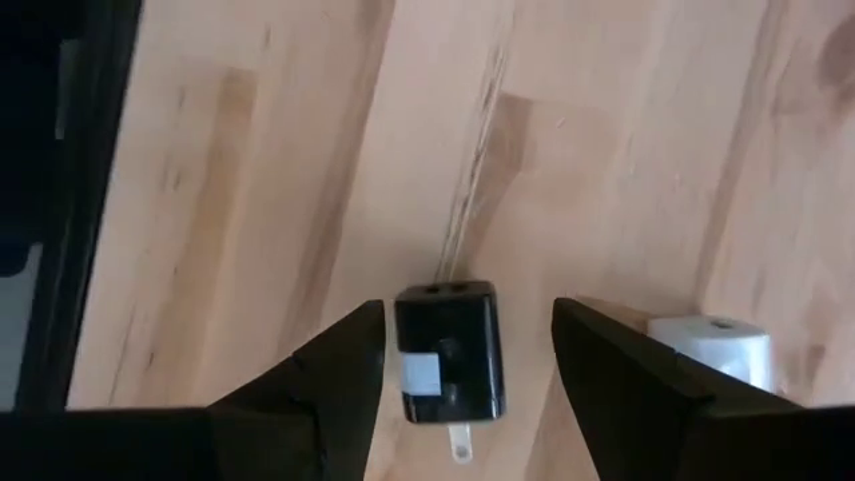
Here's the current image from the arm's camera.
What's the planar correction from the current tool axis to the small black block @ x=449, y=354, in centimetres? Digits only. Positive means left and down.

[+0.7, +2.2]

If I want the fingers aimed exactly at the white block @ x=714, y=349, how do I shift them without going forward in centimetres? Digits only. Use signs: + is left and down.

[-7.0, +1.8]

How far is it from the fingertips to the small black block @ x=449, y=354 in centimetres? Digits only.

2.8

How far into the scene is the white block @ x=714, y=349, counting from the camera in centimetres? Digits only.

12.6

